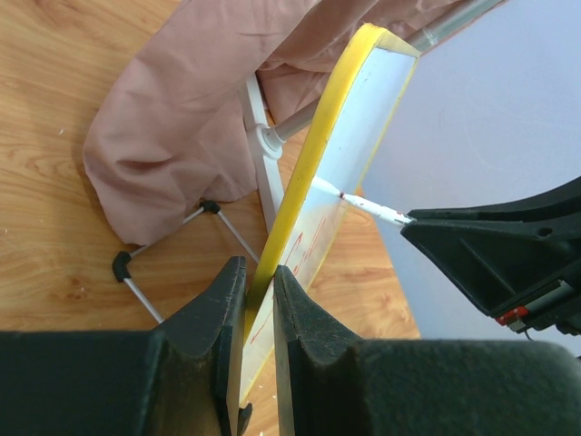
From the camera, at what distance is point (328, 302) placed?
0.556m

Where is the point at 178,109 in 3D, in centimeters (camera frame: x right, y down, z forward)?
(-8.4, -8.1, 28.7)

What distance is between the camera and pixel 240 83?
295 mm

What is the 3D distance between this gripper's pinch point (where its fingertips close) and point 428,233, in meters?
0.160

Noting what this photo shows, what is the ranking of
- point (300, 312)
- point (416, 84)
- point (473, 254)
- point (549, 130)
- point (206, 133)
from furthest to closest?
point (416, 84)
point (549, 130)
point (206, 133)
point (473, 254)
point (300, 312)

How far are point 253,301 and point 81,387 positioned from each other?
10.5cm

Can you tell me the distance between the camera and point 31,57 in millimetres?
310

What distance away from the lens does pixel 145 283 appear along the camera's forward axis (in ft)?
1.038

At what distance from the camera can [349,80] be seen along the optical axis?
0.107m

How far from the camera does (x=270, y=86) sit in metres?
0.635

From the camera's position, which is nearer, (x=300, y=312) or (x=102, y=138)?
(x=300, y=312)

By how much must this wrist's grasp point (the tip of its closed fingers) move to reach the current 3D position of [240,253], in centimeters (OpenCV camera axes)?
(-4.5, 2.0, 28.7)

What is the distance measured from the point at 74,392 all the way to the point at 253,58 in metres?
0.287

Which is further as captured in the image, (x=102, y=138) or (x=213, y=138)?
(x=213, y=138)

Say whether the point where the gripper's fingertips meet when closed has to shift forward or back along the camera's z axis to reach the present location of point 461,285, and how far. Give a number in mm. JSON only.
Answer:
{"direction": "forward", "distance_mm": 124}

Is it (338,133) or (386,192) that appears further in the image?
(386,192)

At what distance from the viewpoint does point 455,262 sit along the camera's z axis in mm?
272

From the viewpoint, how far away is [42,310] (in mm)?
241

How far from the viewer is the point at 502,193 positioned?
805 mm

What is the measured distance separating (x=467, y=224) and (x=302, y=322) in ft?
0.683

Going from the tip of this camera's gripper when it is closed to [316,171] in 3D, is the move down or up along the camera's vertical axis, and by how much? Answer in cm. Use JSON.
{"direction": "up", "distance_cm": 3.4}

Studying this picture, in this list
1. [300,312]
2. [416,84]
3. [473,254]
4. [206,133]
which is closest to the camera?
[300,312]

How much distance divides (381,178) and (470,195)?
0.632 ft

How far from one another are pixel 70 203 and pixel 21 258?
2.36 inches

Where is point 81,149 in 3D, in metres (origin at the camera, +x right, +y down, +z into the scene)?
(-0.176, -0.058, 0.317)

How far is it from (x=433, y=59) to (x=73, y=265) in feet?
2.840

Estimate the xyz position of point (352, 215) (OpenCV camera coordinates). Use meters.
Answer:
(0.118, -0.004, 0.772)
